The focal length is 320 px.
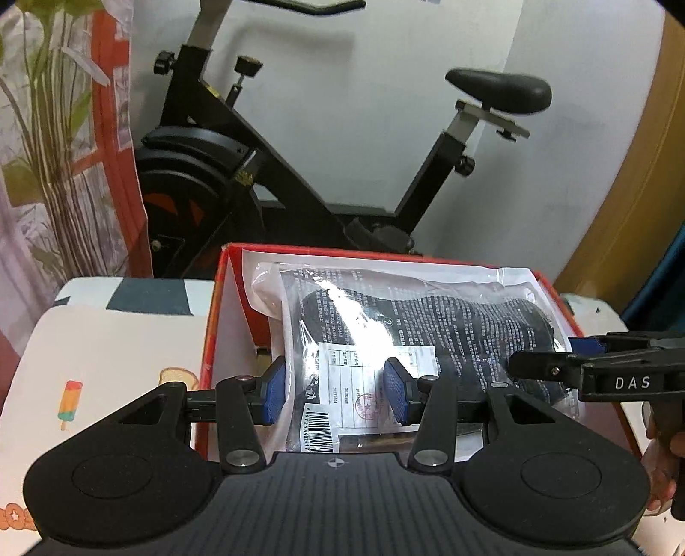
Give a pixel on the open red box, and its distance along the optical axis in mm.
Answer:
(218,308), 170 mm

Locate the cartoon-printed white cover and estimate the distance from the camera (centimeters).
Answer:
(107, 364), 23.7 centimeters

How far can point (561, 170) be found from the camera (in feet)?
2.00

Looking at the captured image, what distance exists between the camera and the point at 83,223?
316 millimetres

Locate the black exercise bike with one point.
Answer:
(266, 171)

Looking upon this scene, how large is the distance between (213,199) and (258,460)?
63.9 centimetres

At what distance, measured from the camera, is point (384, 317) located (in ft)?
0.55

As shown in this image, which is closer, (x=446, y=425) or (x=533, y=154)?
(x=446, y=425)

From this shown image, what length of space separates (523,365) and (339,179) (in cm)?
91.4

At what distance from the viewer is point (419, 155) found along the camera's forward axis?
949 mm

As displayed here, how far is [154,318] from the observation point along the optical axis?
0.29 m

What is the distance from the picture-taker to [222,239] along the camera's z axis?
0.69 metres

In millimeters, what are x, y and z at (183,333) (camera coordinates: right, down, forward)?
(-150, 45, 285)

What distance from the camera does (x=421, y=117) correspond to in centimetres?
86.3

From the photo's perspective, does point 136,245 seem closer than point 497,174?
Yes

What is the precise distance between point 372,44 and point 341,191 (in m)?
0.49

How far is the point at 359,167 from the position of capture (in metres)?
0.97

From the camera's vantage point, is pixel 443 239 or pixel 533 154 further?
pixel 443 239

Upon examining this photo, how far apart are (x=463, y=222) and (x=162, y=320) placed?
3.383 feet

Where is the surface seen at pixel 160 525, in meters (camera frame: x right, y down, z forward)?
(-0.030, 0.040, 0.036)
